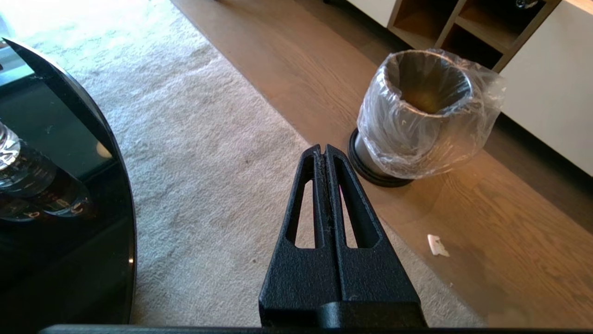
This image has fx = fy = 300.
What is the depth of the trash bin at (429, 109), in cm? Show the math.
Physical size ≈ 35.7 cm
Edge pixels: (401, 185), (451, 54)
Size in pixels = √((451 − 401)² + (185 − 54)²) = 140 px
Depth = focal length × physical size / size in pixels = 300 × 35.7 / 140 = 76.5 cm
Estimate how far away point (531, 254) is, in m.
0.797
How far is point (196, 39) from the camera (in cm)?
112.9
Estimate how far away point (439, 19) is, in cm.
102.5
